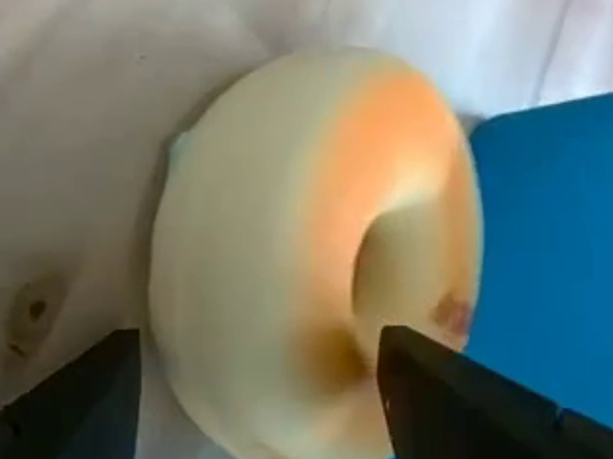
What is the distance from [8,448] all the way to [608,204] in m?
0.145

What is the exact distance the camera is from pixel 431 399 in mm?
90

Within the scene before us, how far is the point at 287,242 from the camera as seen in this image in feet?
0.325

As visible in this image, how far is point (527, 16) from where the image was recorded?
235 millimetres

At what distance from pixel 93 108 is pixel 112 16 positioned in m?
0.015

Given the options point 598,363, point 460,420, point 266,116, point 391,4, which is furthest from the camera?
point 391,4

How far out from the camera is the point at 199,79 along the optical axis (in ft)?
0.386

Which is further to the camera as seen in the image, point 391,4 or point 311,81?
point 391,4

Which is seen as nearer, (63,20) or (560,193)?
(63,20)

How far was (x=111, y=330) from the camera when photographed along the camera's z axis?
10.7 cm

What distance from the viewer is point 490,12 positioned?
8.32 inches

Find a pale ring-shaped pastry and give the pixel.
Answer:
(321,259)

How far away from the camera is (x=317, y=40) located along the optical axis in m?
0.144

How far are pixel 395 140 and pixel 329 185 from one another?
20 millimetres

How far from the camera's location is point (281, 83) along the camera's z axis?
110mm

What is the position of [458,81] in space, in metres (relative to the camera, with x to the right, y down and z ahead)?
(0.044, -0.043, 0.198)

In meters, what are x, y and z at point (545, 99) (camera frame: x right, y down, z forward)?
(0.087, -0.048, 0.255)

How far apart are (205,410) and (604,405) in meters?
0.082
